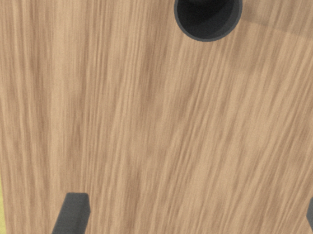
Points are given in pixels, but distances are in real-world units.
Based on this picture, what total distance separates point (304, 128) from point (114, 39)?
30.0cm

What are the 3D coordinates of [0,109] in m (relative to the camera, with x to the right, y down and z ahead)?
(-0.225, -0.011, 0.535)

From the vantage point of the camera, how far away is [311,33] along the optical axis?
45.9 centimetres

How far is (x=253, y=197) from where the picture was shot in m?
0.598

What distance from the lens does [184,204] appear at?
0.612 meters

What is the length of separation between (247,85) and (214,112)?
61 millimetres

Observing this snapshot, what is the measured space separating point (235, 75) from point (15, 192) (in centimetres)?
40.8

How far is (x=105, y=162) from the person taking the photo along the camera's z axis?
0.575m

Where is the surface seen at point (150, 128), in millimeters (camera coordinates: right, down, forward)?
(-9, 17, 540)

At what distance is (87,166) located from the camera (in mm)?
580

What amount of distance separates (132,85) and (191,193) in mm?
214

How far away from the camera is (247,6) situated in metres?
0.446

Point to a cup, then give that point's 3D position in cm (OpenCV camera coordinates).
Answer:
(208, 12), at (5.9, -12.1, 42.2)

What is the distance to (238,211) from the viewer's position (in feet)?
2.020

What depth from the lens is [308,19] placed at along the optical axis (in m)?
0.450
